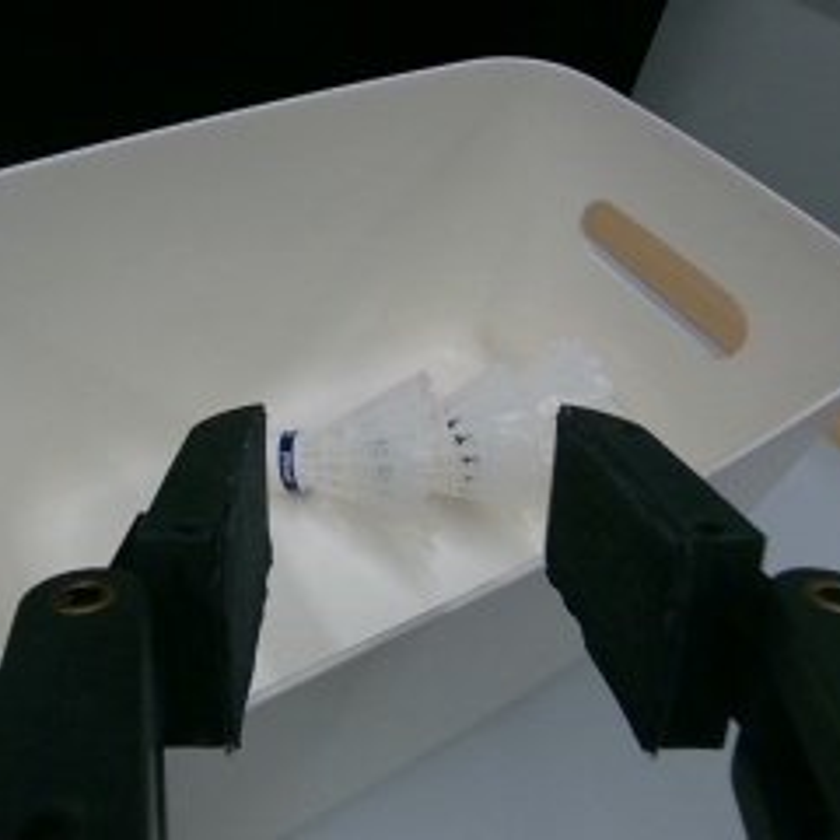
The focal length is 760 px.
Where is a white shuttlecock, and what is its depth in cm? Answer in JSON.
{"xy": [365, 460], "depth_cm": 30.9}
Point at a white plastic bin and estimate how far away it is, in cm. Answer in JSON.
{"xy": [281, 253], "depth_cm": 30.2}
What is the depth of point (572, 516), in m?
0.096
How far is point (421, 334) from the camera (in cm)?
37.0
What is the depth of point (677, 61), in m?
1.411
